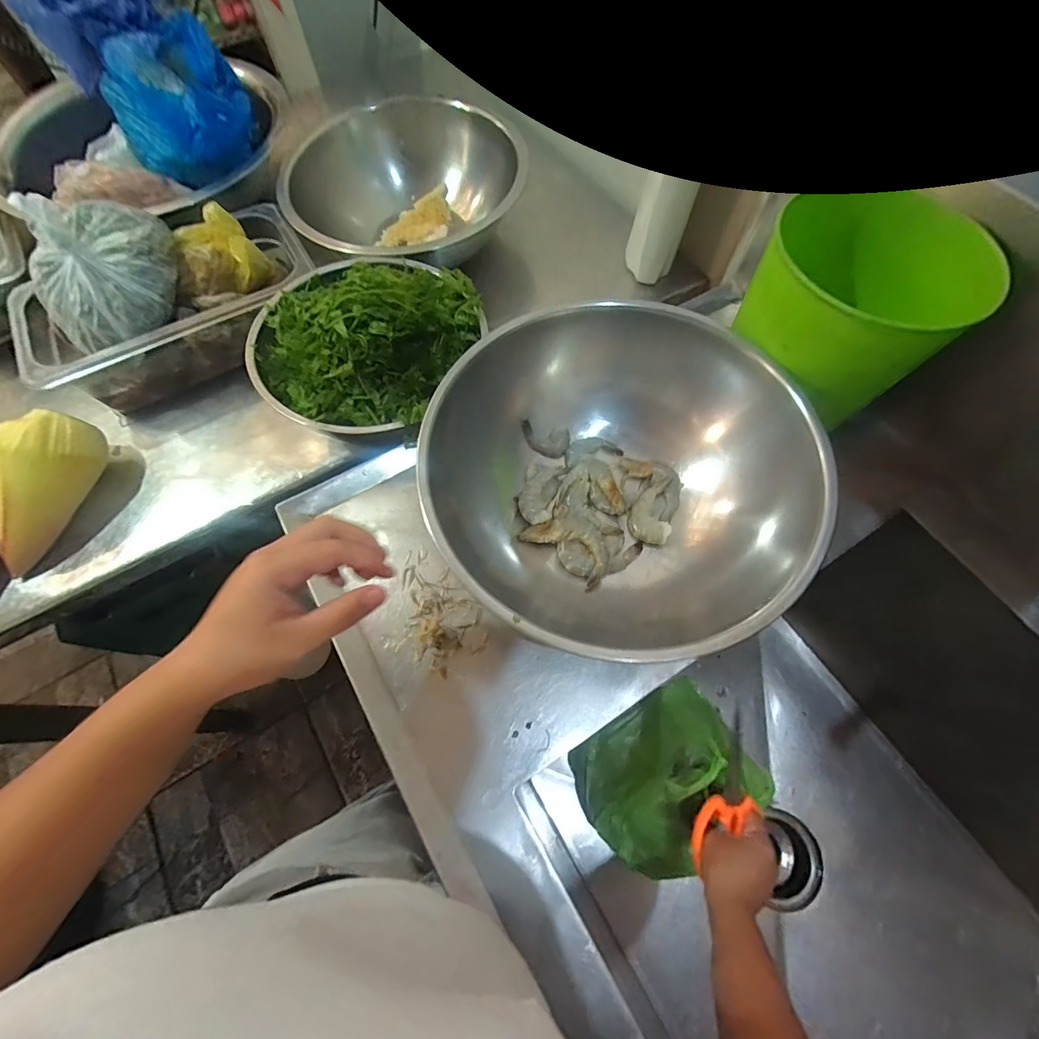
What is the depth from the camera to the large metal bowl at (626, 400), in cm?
37.9
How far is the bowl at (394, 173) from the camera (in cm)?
66.1
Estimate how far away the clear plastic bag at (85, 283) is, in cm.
49.8
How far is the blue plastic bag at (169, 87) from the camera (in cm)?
58.5
